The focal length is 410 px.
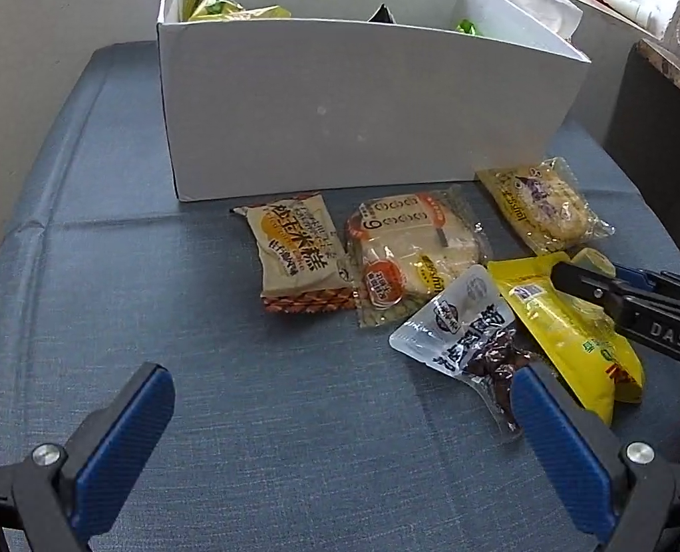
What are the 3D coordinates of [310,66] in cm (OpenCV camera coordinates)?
(-1.6, -10.8, 19.3)

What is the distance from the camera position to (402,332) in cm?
21.2

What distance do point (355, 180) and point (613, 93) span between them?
665mm

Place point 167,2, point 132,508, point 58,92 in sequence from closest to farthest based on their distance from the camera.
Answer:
point 132,508
point 167,2
point 58,92

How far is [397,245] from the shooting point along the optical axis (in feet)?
0.747

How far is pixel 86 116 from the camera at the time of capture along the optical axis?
28.9cm

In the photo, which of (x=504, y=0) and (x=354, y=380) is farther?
(x=504, y=0)

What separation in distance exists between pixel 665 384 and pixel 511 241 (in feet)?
0.533

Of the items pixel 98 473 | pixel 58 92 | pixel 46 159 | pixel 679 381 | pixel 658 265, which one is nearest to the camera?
pixel 98 473

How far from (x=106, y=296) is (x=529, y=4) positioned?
1.646 ft

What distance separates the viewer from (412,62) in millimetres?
203

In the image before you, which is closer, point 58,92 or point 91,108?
point 91,108

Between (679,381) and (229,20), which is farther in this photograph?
(679,381)

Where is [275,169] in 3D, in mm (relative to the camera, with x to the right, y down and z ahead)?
(-40, -66, 246)

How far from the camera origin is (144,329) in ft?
0.636

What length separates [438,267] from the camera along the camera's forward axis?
0.741 feet

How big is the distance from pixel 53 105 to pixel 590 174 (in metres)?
0.653

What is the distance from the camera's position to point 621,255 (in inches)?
11.27

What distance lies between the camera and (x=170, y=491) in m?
0.152

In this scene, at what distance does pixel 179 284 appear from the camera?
0.213m

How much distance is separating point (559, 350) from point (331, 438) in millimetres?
133

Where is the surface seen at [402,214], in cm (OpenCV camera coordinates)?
(3.8, -3.7, 24.3)

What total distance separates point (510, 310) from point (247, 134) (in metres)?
0.182
